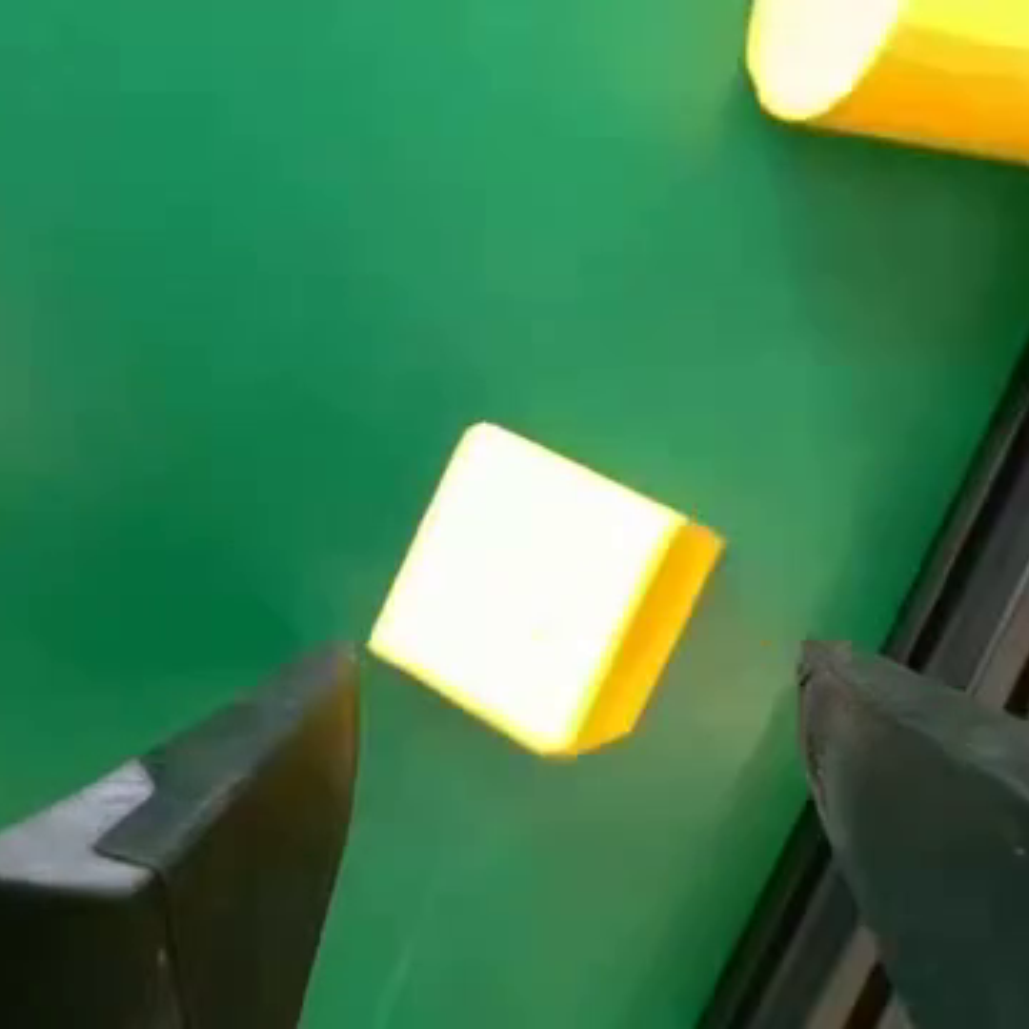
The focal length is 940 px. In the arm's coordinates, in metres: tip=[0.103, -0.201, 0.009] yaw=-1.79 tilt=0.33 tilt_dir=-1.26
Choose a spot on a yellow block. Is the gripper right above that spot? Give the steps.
Yellow block: pixel (544, 590)
Spot straight below the gripper: (596, 678)
Offset right in the picture ~ -0.004 m
Offset up in the picture ~ 0.009 m
Picture right, in the arm's axes = (cos(yaw), sin(yaw)) = (cos(-1.79), sin(-1.79)) = (-0.217, -0.976)
Picture up, in the arm's axes = (-sin(yaw), cos(yaw)) = (0.976, -0.217)
Move = offset right * picture right + offset up * picture up = -0.004 * (-0.217, -0.976) + 0.009 * (0.976, -0.217) = (0.010, 0.002) m
Goal = tip + move = (0.103, -0.201) + (0.010, 0.002) = (0.113, -0.199) m
Length of the move = sqrt(0.010**2 + 0.002**2) = 0.010 m
Lined up (within 0.02 m)? 0.010 < 0.02, so yes
